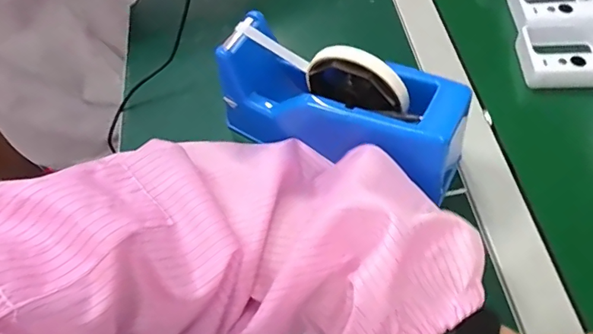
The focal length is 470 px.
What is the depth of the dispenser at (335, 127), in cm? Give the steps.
Endpoints: (215, 59), (462, 145)
True size ≈ 20.5 cm
Size in pixels = sqrt((462 - 215)^2 + (145 - 59)^2) = 262 px
Depth = focal length * true size / size in pixels = 470 * 20.5 / 262 = 36.8 cm
